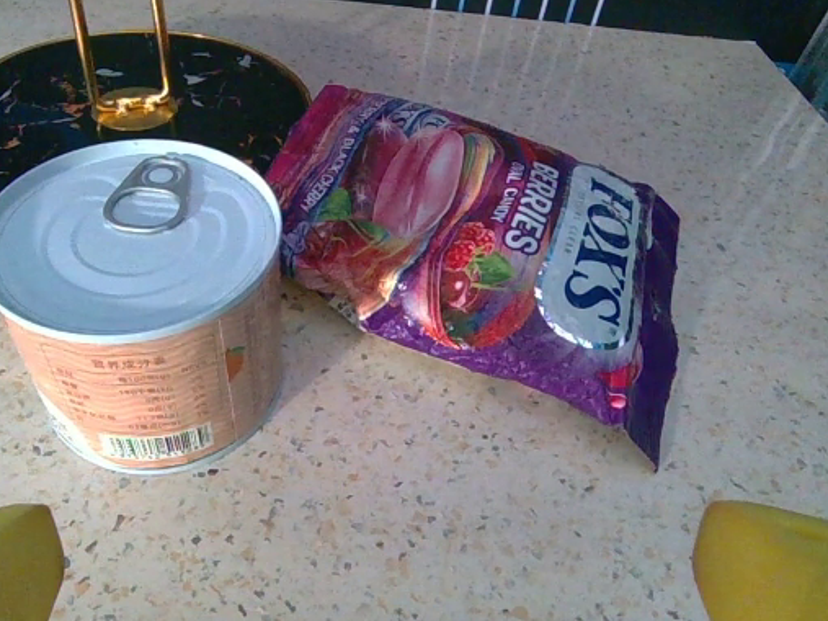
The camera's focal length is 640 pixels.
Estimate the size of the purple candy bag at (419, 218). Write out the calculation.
Physical size ≈ 16.3 cm
Edges: (280, 155), (675, 335)
Size in the image = sqrt((675 - 280)^2 + (335 - 155)^2) = 434 px
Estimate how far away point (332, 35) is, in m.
0.386
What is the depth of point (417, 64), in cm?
36.9
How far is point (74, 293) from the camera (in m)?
0.146
